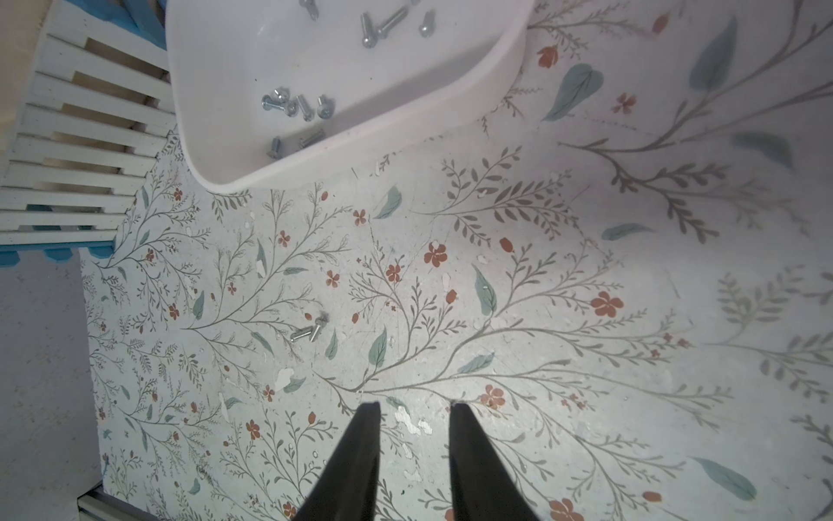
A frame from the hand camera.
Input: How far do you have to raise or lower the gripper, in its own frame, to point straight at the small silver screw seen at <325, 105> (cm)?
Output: 8.3 up
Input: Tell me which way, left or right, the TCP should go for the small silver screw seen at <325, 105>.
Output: left
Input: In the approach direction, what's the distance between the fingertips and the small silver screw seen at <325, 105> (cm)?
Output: 19.1
